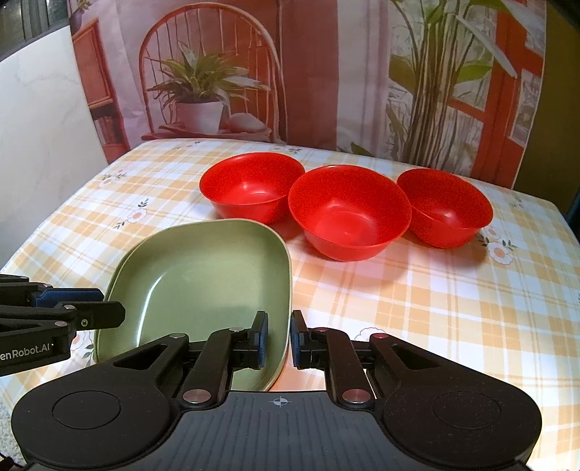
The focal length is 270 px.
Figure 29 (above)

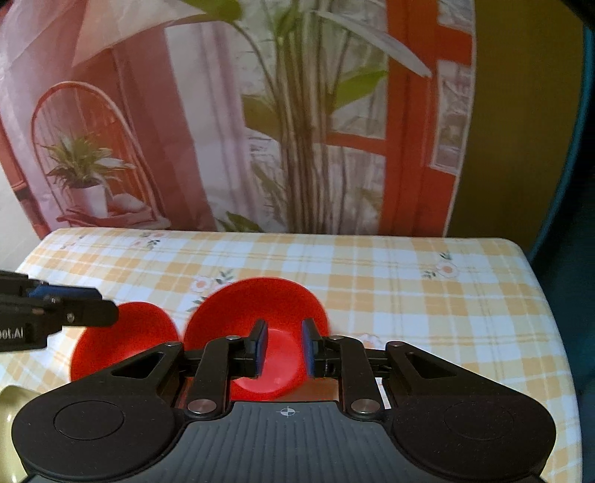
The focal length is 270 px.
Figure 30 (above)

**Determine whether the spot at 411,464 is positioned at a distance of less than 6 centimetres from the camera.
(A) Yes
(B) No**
A

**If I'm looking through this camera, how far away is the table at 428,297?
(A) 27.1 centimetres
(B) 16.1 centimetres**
A

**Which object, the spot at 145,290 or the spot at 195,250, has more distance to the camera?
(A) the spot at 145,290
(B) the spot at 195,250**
B

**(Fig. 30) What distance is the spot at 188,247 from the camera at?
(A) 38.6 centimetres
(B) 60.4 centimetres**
A

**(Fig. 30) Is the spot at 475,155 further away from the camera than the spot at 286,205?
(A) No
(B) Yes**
A

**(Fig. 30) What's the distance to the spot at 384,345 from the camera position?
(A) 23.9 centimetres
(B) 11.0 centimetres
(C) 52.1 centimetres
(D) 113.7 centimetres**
A

